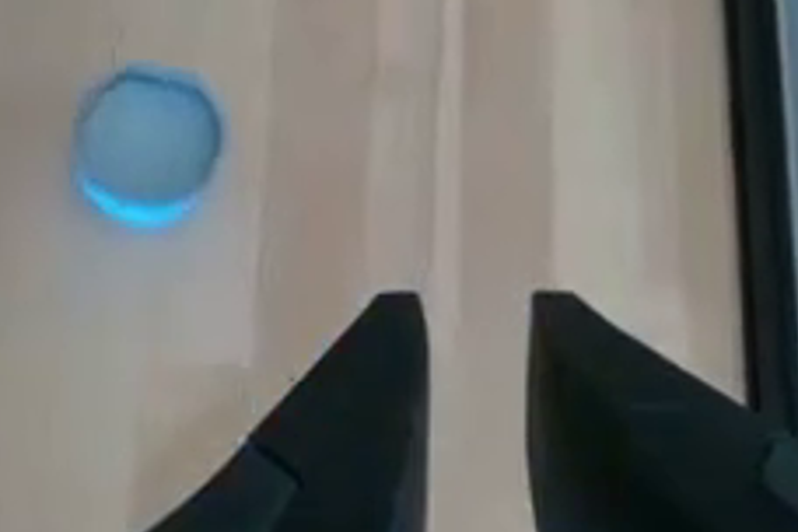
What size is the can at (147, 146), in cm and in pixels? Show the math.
Actual size ≈ 7.3 cm
Endpoints: (147, 64), (147, 225)
Apparent size = 225 - 64 = 161 px
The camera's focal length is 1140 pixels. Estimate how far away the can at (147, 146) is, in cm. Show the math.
Depth = focal length × actual size / apparent size = 1140 × 7.3 / 161 = 51.7 cm
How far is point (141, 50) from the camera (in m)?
0.526
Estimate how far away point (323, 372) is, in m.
0.086
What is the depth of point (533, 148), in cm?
55.8
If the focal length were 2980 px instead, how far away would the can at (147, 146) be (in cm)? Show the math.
Depth = focal length × actual size / apparent size = 2980 × 7.3 / 161 = 135.1 cm
